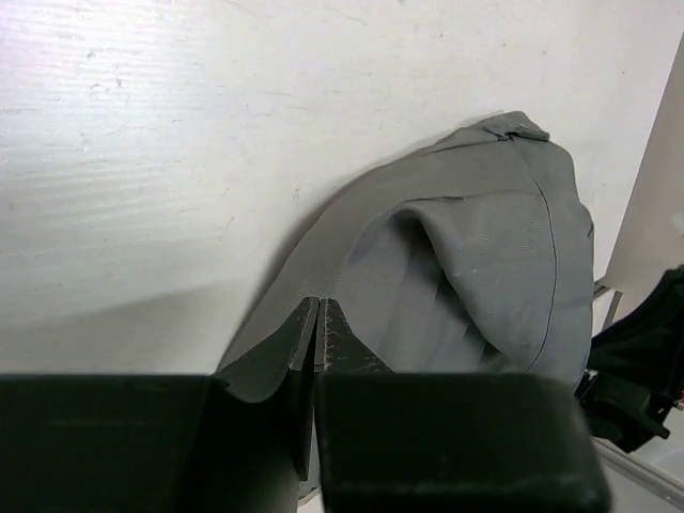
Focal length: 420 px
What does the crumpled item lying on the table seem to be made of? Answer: Grey fabric.
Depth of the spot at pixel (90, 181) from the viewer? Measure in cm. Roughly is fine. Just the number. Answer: 16
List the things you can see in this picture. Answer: Grey cloth, pale tabletop, black gripper fingers, another black device at the right edge.
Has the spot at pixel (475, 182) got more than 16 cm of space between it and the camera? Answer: Yes.
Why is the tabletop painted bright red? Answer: It isn't red; it's whitish.
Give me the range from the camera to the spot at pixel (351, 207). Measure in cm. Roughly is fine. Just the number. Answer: 23
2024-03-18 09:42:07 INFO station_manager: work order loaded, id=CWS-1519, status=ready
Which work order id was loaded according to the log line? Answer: The loaded work order id was CWS-1519.
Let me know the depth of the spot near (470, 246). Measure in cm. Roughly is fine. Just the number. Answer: 27
